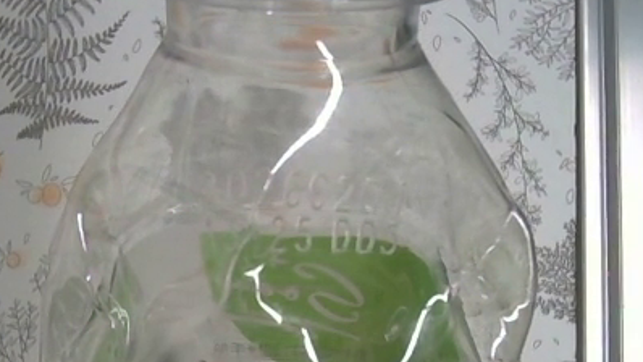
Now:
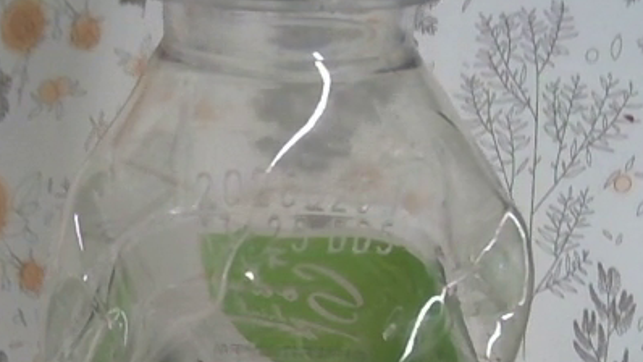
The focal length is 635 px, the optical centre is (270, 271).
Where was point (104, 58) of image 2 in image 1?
[6, 190]
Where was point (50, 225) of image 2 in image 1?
out of view
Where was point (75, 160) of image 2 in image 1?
out of view
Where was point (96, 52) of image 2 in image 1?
out of view
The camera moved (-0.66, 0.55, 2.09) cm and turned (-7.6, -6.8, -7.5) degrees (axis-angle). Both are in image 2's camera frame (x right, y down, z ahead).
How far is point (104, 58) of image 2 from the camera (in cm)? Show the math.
In image 1: (6, 190)
Lens distortion: small
Corrected for the turn = (6, 190) rotated by (7.6, 6.8, 7.5) degrees = (102, 79)
Disparity in y = 79 - 58 = 21 px
Pixels from centre = 79 - 271 = -192 px
Depth = (focal length * move down - pixels from centre * move ahead) / disparity = (635 * 0.55 - (-192) * 2.09) / 21 = (349.25 - (-401.28)) / 21 = 750.53 / 21 = 35.7 cm
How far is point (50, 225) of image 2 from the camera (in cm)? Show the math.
In image 1: out of view, so can't triangulate
Estimated depth ≈ 35.3 cm
